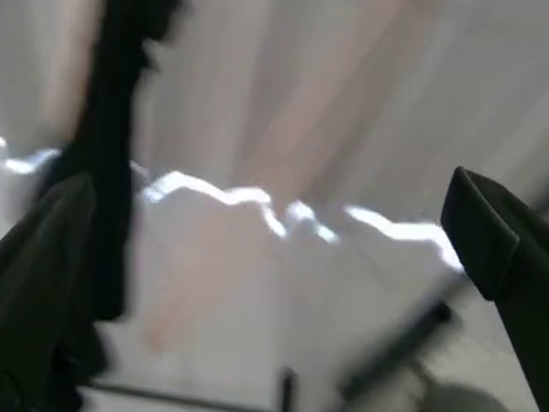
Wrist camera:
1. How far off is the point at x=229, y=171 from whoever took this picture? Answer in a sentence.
The camera is 1.39 meters from the point at x=229, y=171.
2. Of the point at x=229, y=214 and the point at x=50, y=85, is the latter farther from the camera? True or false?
false
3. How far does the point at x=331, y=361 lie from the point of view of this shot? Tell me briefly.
Depth: 1.23 meters.
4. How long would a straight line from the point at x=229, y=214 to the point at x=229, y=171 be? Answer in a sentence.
My estimate is 0.13 meters.
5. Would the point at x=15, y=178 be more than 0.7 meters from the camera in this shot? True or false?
true
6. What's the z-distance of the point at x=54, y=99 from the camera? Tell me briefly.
Maybe 1.25 meters.
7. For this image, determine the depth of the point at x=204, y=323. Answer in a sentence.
That's 1.21 meters.
